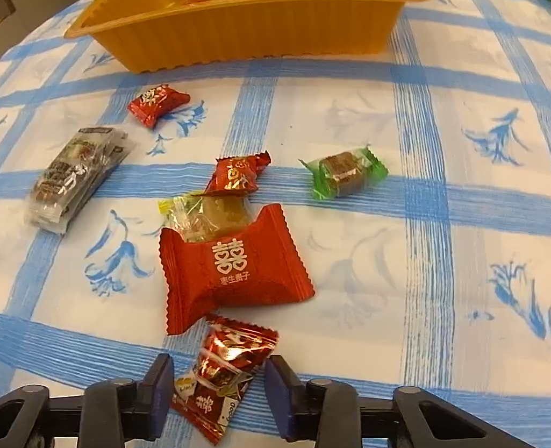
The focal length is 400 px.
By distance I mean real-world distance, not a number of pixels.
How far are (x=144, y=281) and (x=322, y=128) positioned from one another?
146 millimetres

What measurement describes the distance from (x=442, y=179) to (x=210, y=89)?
180mm

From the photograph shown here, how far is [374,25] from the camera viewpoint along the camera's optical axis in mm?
272

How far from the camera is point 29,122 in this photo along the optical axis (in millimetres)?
316

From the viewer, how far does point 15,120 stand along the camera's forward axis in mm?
325

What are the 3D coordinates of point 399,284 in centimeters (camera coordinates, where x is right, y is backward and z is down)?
(6.1, -18.7, 2.8)

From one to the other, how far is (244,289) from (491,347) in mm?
120

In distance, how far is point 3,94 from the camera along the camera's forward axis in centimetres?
36.7

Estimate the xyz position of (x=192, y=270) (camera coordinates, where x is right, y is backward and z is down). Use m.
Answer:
(-0.036, -0.170, 0.020)

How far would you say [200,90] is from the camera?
295mm

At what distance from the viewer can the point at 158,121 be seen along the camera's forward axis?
0.920 feet

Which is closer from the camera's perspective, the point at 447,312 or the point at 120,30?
the point at 447,312

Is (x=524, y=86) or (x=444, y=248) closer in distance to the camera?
(x=444, y=248)

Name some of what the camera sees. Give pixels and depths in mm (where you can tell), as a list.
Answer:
- green candy [348,173]: 211 mm
- shiny red candy [226,358]: 144 mm
- large red packet [236,266]: 173 mm
- yellow candy [208,216]: 194 mm
- small red candy [236,173]: 209 mm
- clear bar pack [76,176]

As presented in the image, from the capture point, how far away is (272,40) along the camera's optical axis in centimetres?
29.3

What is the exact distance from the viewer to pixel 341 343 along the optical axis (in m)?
0.174

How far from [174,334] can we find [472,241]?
0.158m

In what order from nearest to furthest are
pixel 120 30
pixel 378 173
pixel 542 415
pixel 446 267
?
pixel 542 415, pixel 446 267, pixel 378 173, pixel 120 30
